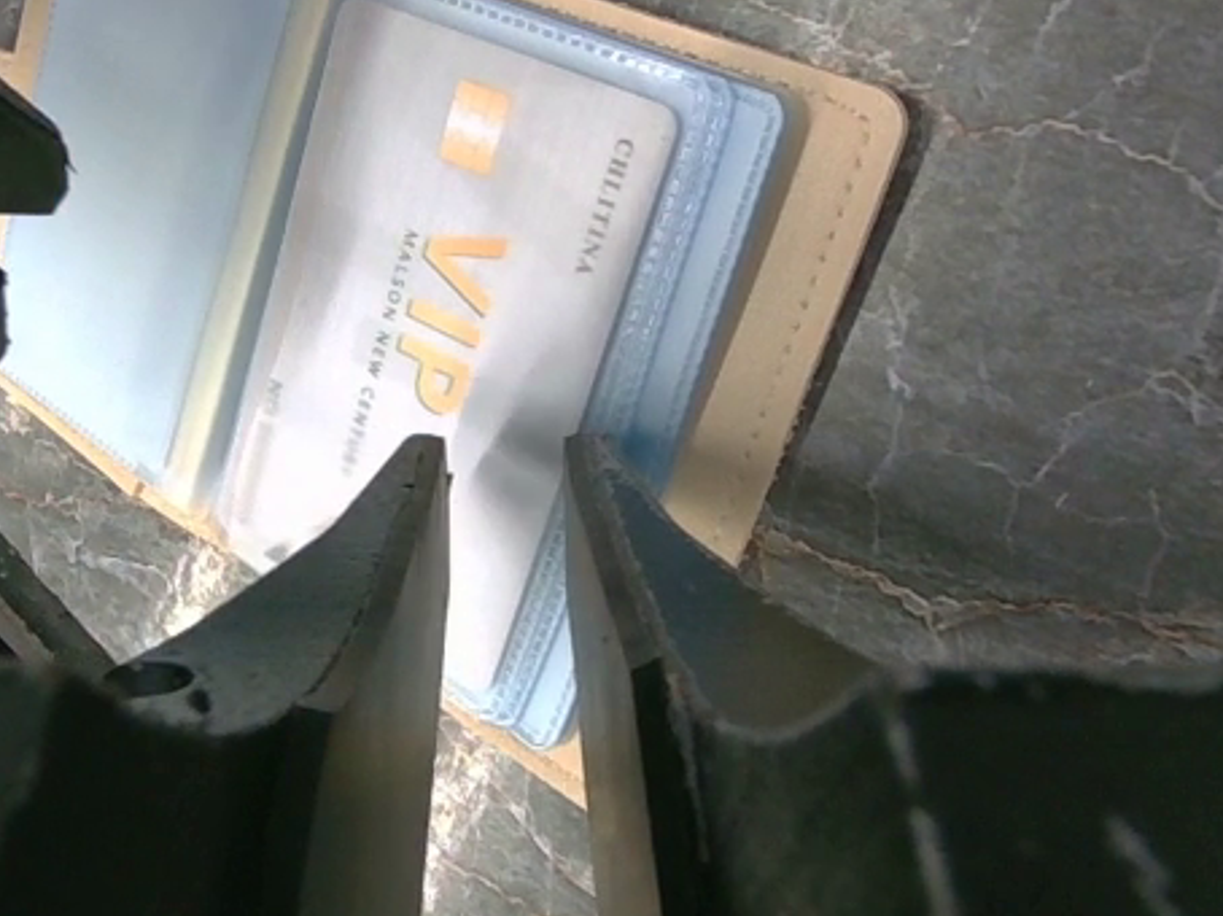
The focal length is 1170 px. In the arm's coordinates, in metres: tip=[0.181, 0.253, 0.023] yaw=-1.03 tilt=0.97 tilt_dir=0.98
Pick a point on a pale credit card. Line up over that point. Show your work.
Pale credit card: at (478, 179)
Going straight down, the gripper lands at: (539, 450)
Offset right in the picture ≈ -0.009 m
Offset up in the picture ≈ 0.037 m
Picture right, in the arm's axes = (cos(yaw), sin(yaw)) = (cos(-1.03), sin(-1.03)) = (0.515, -0.857)
Picture up, in the arm's axes = (-sin(yaw), cos(yaw)) = (0.857, 0.515)
Move = offset right * picture right + offset up * picture up = -0.009 * (0.515, -0.857) + 0.037 * (0.857, 0.515) = (0.027, 0.027) m
New position = tip + move = (0.181, 0.253) + (0.027, 0.027) = (0.208, 0.280) m
Distance to move = sqrt(0.027^2 + 0.027^2) = 0.038 m
Lined up to begin with (within 0.02 m)? 0.038 >= 0.02, so no
